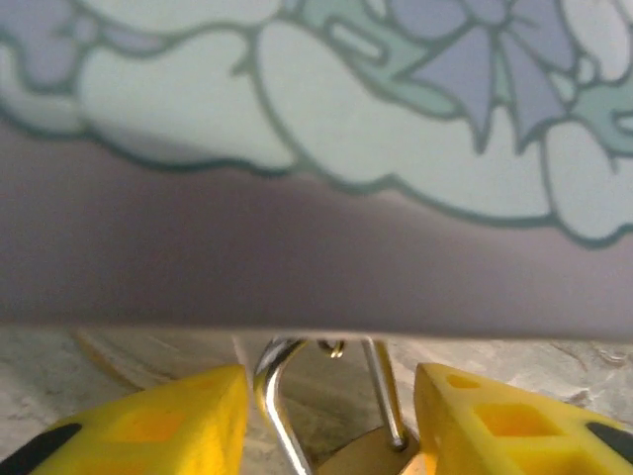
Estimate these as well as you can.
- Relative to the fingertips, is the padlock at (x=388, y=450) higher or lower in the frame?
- The padlock at (x=388, y=450) is lower in the frame.
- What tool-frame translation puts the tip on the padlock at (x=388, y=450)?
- 1.4 cm to the right, 1.1 cm down and 1.0 cm back, gripper frame.
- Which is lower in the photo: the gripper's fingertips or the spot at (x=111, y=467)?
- The spot at (x=111, y=467) is lower in the photo.
